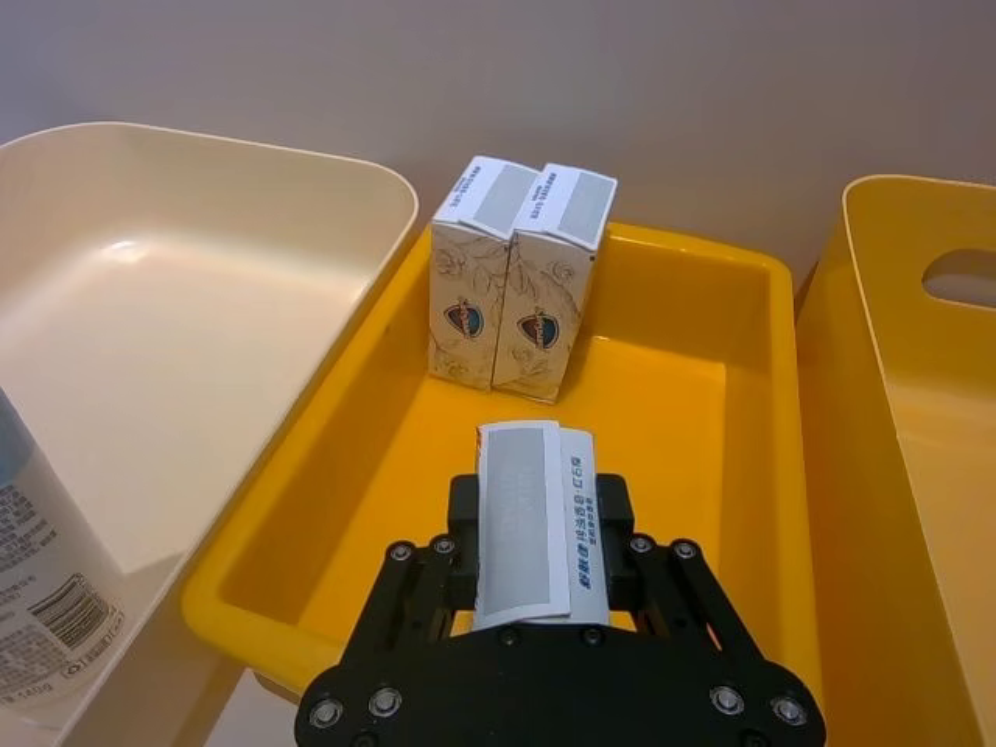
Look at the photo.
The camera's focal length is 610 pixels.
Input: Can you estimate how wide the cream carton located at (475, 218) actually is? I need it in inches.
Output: 1.3
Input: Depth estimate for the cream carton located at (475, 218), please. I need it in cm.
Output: 25.6
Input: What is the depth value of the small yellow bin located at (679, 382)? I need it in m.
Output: 0.335
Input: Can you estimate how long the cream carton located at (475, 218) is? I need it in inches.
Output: 4.4
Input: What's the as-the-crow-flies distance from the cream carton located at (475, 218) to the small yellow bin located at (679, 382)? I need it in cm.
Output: 15.1
